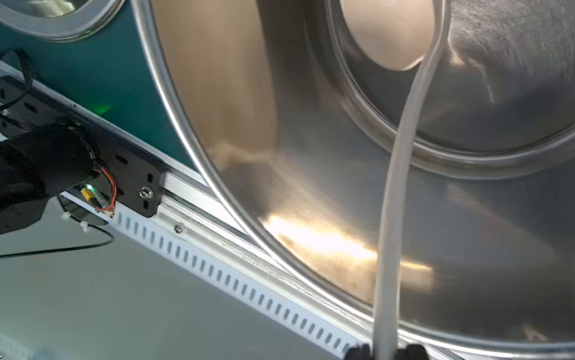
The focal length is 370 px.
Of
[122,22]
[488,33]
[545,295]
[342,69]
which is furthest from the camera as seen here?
[122,22]

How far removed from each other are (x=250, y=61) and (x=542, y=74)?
8.00 inches

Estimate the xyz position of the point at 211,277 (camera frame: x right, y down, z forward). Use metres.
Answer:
(-0.081, 0.103, 0.469)

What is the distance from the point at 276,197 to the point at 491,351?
0.390 ft

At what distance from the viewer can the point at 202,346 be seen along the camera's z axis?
53.2cm

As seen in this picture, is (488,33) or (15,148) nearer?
(488,33)

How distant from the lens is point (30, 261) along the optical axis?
0.605 m

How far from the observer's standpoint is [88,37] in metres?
0.399

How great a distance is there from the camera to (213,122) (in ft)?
0.577

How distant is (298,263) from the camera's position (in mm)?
174

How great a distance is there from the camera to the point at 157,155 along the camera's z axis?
1.396 feet

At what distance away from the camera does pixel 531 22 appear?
8.88 inches

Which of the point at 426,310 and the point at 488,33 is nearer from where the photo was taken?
the point at 426,310

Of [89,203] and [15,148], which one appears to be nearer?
[15,148]

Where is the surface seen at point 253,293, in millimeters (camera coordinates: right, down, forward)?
(-33, 119, 451)

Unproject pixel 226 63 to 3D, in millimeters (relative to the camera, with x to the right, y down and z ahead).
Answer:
(-26, -51, 185)

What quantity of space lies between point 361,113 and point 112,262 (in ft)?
1.254

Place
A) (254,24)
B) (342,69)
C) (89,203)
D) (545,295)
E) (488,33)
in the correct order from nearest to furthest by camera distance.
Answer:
(545,295) < (254,24) < (488,33) < (342,69) < (89,203)

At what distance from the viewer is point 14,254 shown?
2.011 feet

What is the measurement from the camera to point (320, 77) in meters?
0.290

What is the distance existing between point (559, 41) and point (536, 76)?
0.026 meters

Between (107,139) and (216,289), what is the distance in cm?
19.1

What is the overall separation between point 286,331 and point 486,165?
297 millimetres
